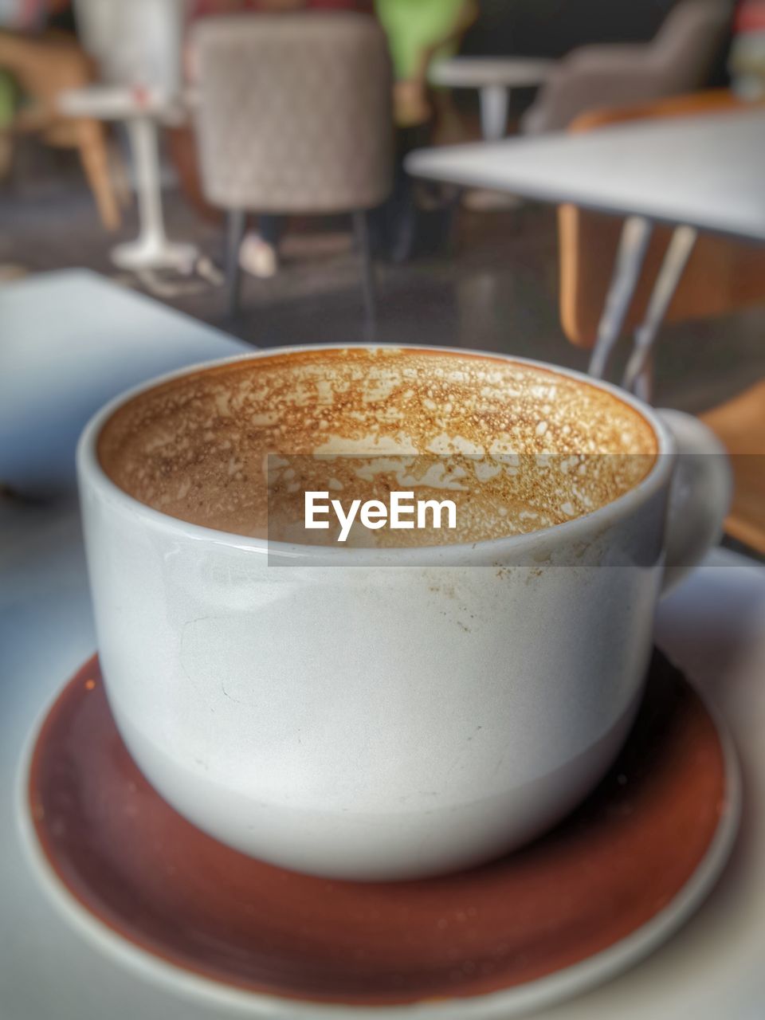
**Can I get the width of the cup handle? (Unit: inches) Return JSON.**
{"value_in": 0.5}

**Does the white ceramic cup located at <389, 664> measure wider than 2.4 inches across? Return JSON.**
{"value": true}

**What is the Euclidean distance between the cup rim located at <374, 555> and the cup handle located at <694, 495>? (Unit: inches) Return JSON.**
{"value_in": 4.1}

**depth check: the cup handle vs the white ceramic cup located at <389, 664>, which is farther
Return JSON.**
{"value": "cup handle"}

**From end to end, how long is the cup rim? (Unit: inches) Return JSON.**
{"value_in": 4.1}

